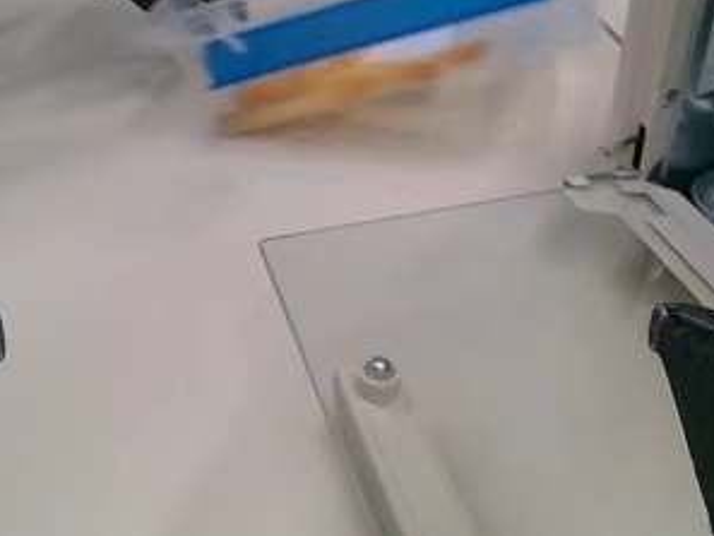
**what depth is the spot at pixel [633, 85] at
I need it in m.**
Somewhere near 0.344m.

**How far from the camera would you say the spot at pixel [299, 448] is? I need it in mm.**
That's 299mm.

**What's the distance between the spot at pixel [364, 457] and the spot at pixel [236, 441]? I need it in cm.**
Best guess: 4.5cm.

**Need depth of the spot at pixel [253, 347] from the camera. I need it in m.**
It's about 0.336m away.

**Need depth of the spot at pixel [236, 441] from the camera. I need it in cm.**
The camera is 30.1cm from the spot at pixel [236, 441].

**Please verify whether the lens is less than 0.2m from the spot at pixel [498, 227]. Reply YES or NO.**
NO

